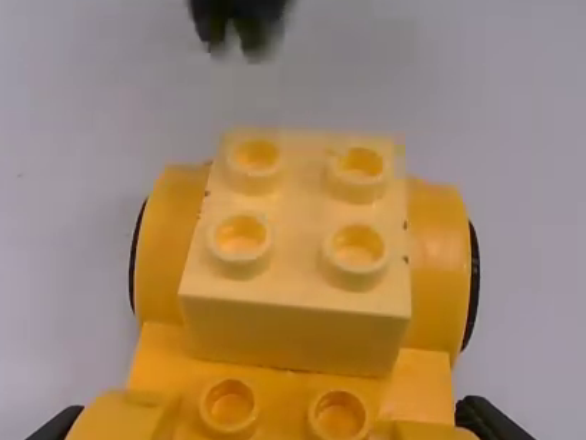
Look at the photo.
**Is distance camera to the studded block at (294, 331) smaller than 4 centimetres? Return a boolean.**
false

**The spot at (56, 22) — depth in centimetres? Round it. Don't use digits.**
nineteen centimetres

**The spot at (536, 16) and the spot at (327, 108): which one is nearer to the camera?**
the spot at (327, 108)

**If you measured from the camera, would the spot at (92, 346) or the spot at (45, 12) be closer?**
the spot at (92, 346)

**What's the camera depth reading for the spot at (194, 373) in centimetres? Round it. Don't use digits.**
nine centimetres

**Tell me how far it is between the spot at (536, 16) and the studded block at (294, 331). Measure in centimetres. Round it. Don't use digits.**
seventeen centimetres

